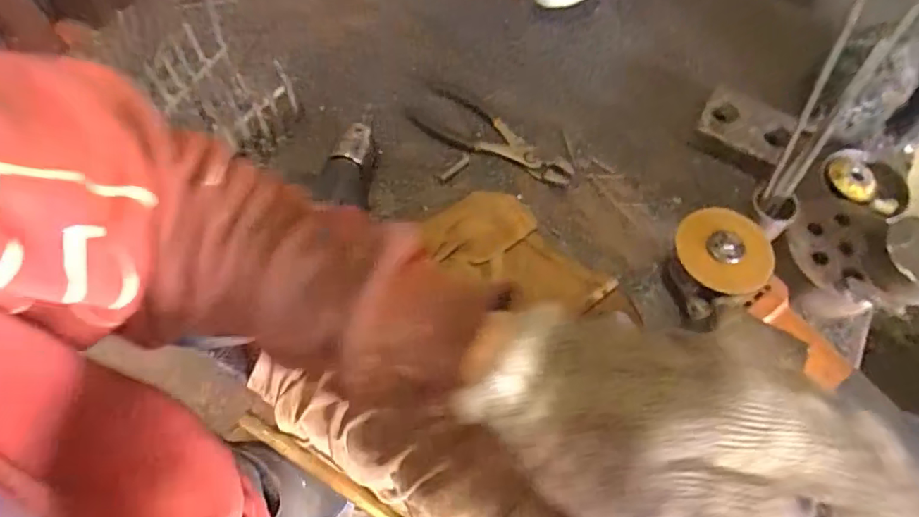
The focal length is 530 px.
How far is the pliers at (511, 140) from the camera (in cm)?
60.0
